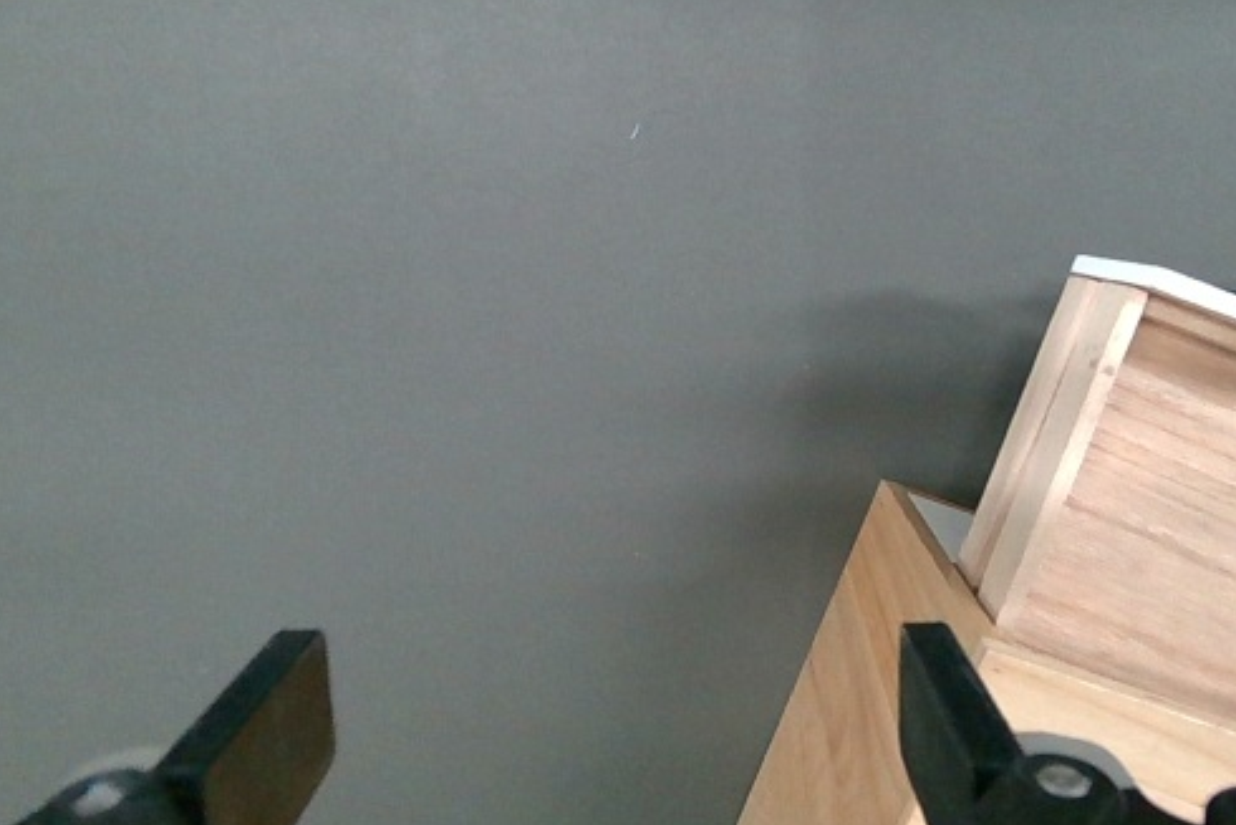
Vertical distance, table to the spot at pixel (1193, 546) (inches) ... 5.0
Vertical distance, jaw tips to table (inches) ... 16.6
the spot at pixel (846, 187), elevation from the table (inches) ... 0.0
